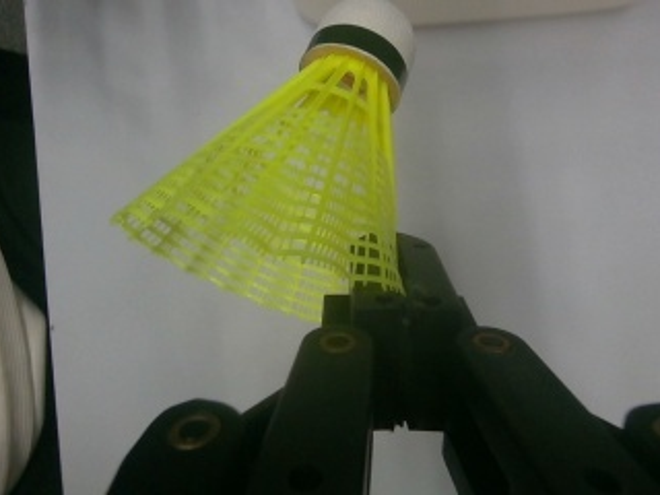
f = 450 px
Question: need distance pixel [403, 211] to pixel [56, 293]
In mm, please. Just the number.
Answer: 213

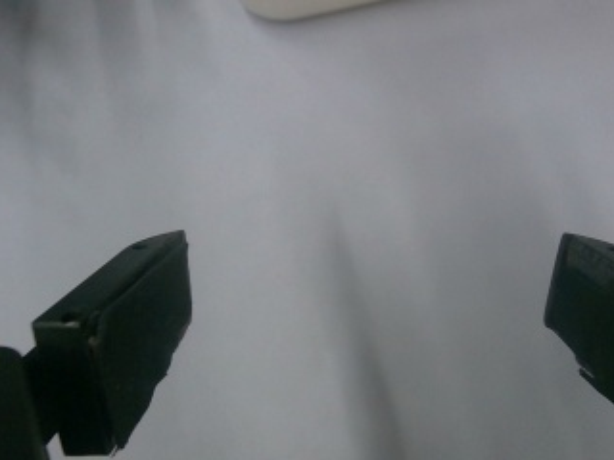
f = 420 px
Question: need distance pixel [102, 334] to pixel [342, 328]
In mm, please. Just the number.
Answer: 134

